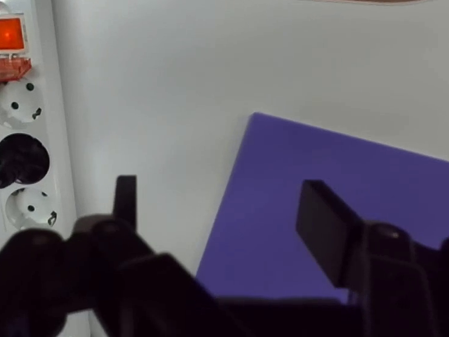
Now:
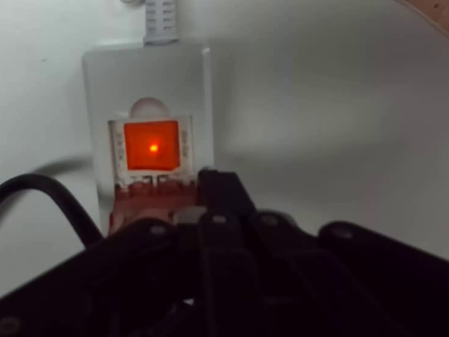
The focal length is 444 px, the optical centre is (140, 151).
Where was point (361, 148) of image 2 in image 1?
[147, 46]
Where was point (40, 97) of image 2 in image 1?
out of view
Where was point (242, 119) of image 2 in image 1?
[70, 29]
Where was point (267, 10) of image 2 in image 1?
out of view
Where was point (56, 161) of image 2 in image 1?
out of view
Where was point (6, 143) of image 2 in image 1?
out of view
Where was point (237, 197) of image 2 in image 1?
on the gripper
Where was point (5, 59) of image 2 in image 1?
out of view
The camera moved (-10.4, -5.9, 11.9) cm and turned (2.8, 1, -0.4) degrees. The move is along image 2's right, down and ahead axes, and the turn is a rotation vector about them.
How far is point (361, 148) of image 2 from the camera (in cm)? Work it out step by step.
In image 1: (147, 46)
Lens distortion: small
Without the rotation = (147, 46) rotated by (-2.8, -1, 0.4) degrees = (140, 69)
Parallax in x = 140 - 361 = -221 px
Pixels from centre = 140 - 140 = 0 px
Depth = (focal length × move right - pixels from centre × move ahead) / parallax = (444 × (-10.4) - 0 × 11.9) / (-221) = (-4617.6 - 0) / (-221) = -4617.6 / (-221) = 20.9 cm
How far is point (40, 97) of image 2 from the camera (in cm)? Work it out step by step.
In image 1: out of view, so can't triangulate
Depth by eye ≈ 21.0 cm
